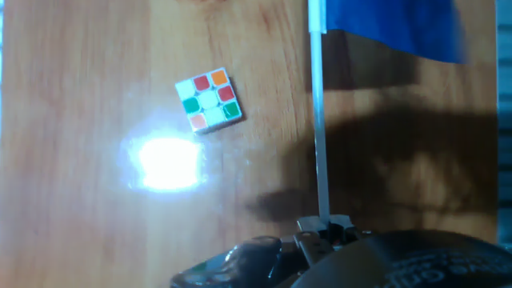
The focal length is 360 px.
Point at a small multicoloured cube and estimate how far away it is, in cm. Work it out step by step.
Pixel: (205, 91)
Endpoints: (199, 75), (218, 126)
Size in the image = √((218 − 199)² + (126 − 75)²) = 54 px
Real size ≈ 5.7 cm
Distance = focal length × real size ÷ size in the image = 360 × 5.7 ÷ 54 = 38.0 cm
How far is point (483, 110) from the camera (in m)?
0.47
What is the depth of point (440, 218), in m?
0.46
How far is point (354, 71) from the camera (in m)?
0.45
